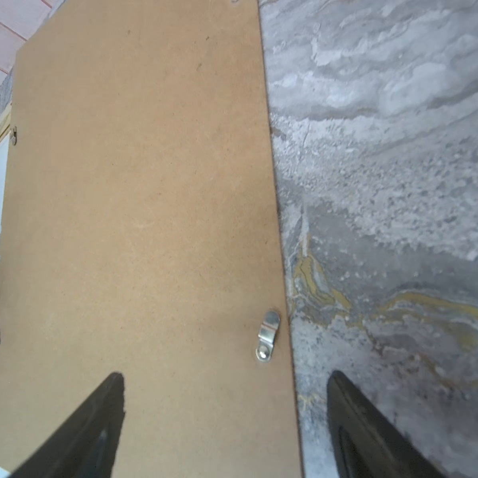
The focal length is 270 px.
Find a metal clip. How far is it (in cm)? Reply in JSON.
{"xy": [270, 324], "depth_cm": 12.9}
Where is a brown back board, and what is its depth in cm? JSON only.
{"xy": [140, 284], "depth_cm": 17.6}
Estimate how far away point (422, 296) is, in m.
0.099
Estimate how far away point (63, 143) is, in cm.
25.2
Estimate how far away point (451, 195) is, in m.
0.098
